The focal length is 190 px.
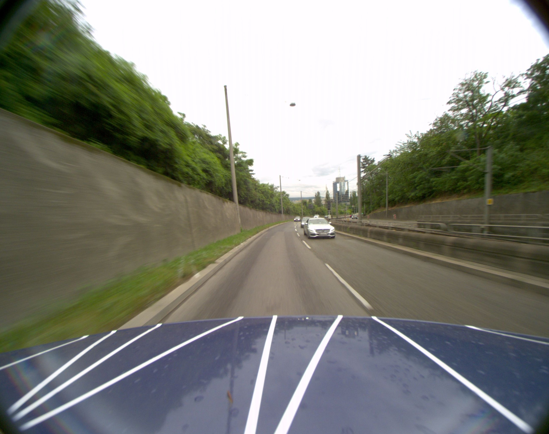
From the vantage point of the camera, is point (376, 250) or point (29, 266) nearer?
point (29, 266)

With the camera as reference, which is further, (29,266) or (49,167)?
(49,167)

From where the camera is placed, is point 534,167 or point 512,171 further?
point 512,171

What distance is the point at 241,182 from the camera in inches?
724

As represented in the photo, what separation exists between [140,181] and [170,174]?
4.25 meters

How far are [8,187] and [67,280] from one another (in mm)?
1507

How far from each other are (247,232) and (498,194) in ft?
91.9

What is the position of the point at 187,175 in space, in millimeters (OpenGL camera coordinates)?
(-4485, 2246, -9842)

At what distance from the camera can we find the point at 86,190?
362 centimetres

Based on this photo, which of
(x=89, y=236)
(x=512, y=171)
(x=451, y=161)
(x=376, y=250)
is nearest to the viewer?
(x=89, y=236)

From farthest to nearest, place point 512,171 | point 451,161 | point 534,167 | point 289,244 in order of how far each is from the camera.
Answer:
point 451,161, point 512,171, point 534,167, point 289,244

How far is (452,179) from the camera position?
28.1 m

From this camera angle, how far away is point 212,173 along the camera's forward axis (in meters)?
12.4

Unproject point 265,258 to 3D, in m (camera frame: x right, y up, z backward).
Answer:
(-0.41, -1.59, -7.76)

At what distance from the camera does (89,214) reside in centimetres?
361

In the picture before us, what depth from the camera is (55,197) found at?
3100 mm

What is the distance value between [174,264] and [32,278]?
11.1ft

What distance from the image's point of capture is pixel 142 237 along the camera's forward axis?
16.0ft

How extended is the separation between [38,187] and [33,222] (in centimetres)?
55

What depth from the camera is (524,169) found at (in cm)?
1978

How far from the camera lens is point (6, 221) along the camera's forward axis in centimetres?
248

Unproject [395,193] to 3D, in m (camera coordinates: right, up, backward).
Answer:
(28.13, 6.07, -45.13)

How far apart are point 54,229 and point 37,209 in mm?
353
